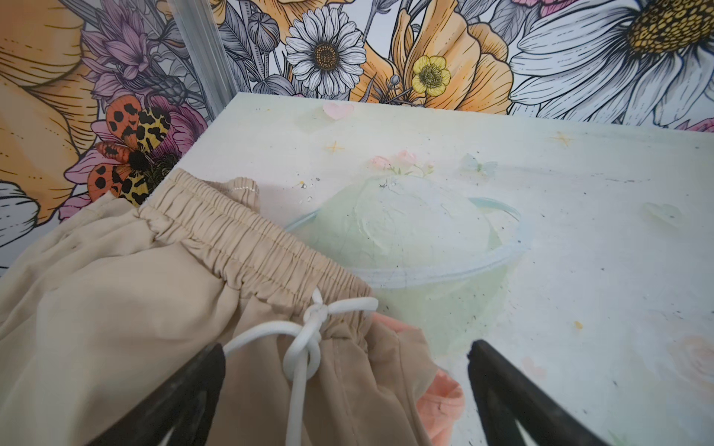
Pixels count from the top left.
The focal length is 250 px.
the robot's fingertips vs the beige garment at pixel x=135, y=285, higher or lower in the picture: Lower.
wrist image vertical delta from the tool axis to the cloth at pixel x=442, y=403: 86 millimetres down.
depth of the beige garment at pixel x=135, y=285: 119 millimetres.
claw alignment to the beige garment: 100 millimetres to the left, then 7 millimetres up.
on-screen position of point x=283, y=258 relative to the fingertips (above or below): Above.
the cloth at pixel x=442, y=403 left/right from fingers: 62 millimetres to the right.
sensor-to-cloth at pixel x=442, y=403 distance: 162 millimetres.
